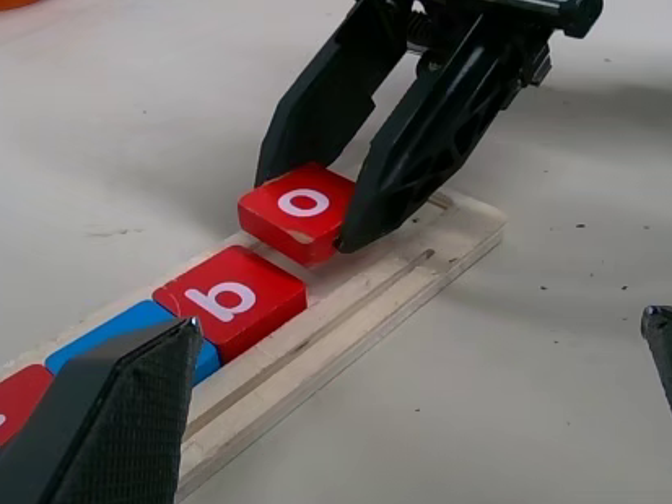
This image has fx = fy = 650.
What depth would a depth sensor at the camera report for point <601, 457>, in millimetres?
141mm

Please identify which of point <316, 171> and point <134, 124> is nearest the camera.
point <316, 171>

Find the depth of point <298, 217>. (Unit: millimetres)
185mm

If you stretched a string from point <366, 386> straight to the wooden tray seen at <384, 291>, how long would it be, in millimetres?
33mm

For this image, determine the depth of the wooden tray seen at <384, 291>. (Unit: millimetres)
186mm

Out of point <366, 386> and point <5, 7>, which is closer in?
point <366, 386>

